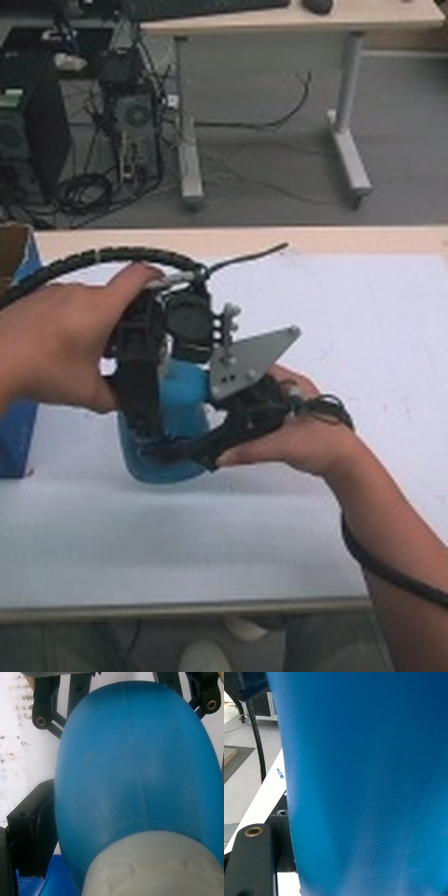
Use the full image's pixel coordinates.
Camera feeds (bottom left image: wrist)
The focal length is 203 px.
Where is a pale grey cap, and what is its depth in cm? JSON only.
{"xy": [156, 868], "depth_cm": 4.9}
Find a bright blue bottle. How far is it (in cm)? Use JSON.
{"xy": [137, 770], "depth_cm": 6.4}
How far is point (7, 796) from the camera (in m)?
0.29
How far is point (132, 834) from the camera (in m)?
0.06
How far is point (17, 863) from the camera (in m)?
0.07
